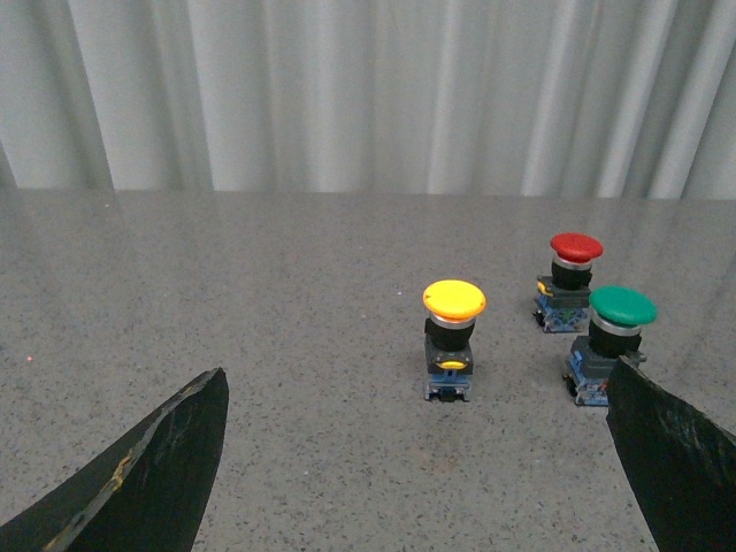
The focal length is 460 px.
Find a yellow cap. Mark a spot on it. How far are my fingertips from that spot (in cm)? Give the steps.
Where the fingertips would meet: at (407, 379), depth ≈ 10.2 cm
Yellow cap: at (453, 299), depth ≈ 28.5 cm
Forward = object depth - fingertip depth = 28.5 - 10.2 = 18.3 cm
Right of the fingertips ≈ 4.4 cm
Down from the fingertips ≈ -1.1 cm
Straight-line distance = sqrt(forward^2 + right^2 + down^2) = sqrt(18.3^2 + 4.4^2 + (-1.1)^2) = 18.9 cm
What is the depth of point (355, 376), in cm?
33.3
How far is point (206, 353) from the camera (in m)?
0.35
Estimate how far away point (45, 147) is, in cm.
67.2
